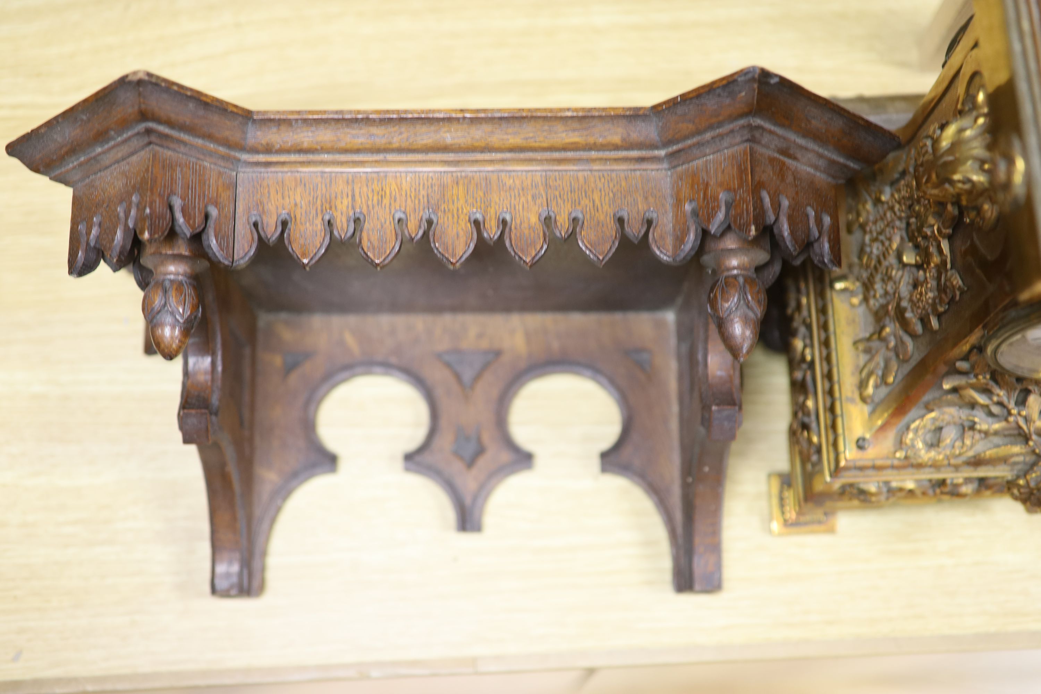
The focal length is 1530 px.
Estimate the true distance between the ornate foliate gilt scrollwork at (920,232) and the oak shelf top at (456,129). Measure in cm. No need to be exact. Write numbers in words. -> Twenty-one centimetres.
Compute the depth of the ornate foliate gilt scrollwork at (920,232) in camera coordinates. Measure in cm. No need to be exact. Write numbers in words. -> Sixty-nine centimetres.
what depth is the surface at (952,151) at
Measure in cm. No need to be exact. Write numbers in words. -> Sixty-three centimetres.
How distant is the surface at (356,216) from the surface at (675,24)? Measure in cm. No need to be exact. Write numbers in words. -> Thirty-three centimetres.
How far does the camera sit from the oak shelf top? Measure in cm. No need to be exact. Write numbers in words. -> Sixty-six centimetres.
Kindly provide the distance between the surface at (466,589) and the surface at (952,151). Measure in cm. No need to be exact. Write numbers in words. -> Thirty-three centimetres.
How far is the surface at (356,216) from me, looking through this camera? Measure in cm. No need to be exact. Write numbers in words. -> Sixty-six centimetres.
